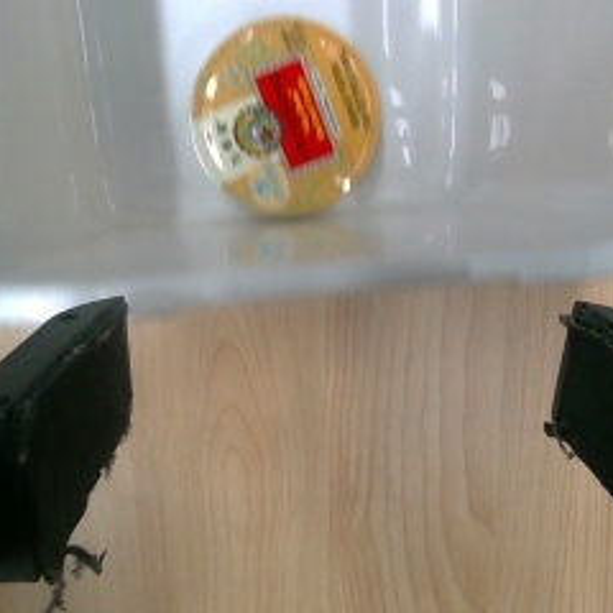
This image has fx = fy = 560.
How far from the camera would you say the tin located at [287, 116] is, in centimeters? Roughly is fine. 21 cm
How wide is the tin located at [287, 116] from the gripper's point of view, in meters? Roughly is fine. 0.07 m
